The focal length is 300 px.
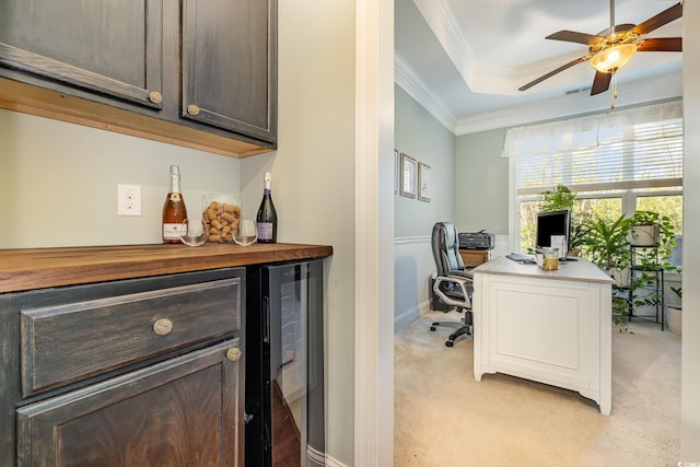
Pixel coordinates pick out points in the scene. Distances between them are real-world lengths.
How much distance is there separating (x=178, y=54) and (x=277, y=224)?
702 millimetres

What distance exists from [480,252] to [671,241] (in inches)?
76.6

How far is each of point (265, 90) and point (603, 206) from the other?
4.41m

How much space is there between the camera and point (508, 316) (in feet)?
6.48

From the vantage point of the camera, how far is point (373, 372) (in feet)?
3.53

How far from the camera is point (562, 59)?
3.38 meters

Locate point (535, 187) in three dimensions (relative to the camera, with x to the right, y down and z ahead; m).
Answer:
(2.60, -0.64, 4.18)

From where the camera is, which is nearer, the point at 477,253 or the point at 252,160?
the point at 252,160

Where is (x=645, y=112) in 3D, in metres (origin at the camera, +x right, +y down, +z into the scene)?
(3.47, -1.42, 3.49)

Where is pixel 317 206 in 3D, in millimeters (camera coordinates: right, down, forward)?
(-132, -112, 1222)

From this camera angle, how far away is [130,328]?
667 millimetres

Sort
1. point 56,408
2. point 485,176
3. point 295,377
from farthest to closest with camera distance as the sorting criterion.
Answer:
point 485,176, point 295,377, point 56,408

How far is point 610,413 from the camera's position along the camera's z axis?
169cm

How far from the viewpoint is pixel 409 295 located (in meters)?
3.39

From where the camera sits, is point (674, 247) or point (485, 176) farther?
point (485, 176)

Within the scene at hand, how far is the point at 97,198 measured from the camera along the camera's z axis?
1087mm

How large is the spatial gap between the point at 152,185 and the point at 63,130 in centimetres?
31

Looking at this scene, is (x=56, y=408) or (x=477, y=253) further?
(x=477, y=253)

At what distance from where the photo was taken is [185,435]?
0.76 m

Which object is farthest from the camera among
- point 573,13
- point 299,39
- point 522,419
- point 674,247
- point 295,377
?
point 674,247

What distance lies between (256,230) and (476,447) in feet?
4.77

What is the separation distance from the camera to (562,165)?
4.04m

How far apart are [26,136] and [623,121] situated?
519 cm
